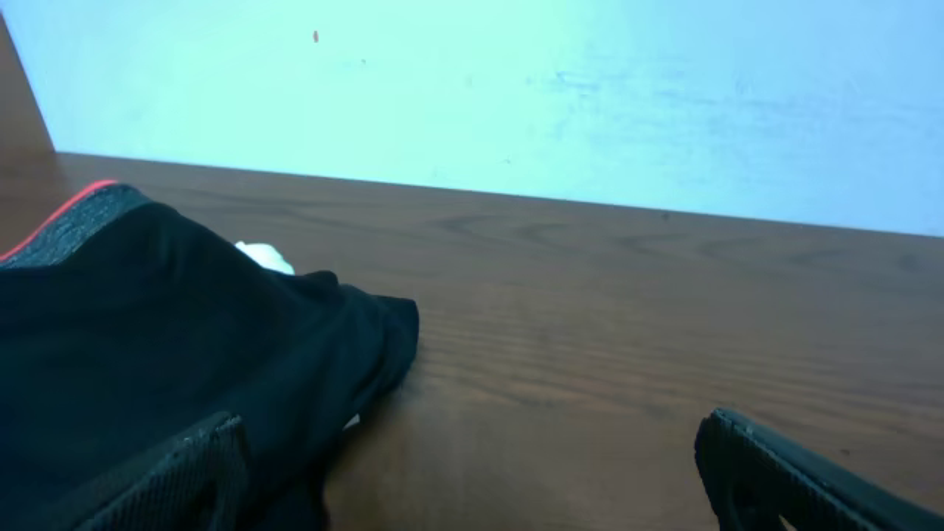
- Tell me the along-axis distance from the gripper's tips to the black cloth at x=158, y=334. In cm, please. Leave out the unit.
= 10.6
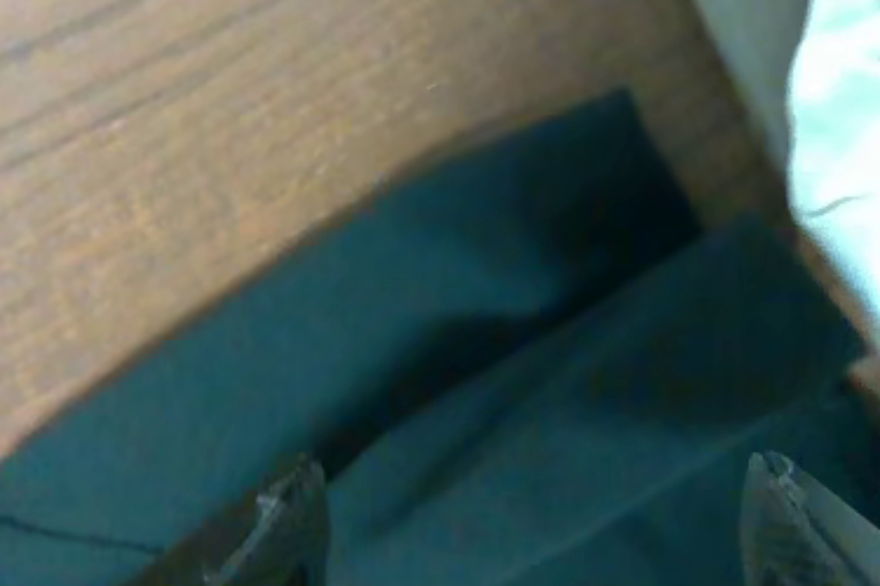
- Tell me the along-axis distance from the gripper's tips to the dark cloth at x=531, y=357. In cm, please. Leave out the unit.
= 7.0
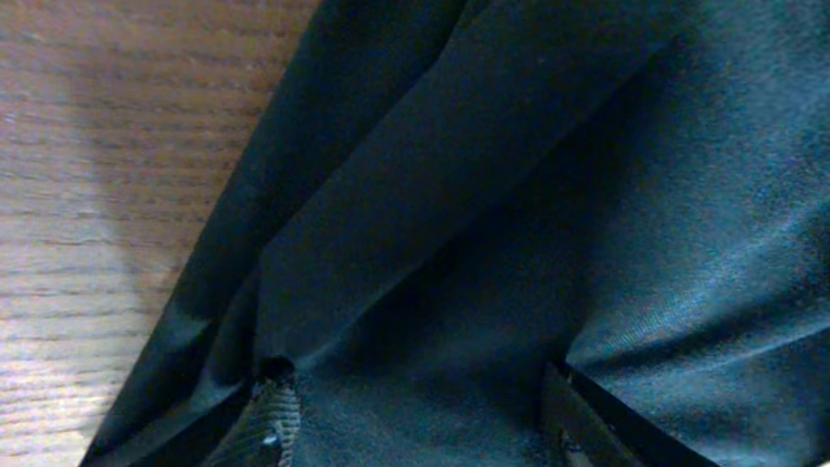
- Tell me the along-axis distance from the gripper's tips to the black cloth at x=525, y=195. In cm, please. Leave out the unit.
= 1.2
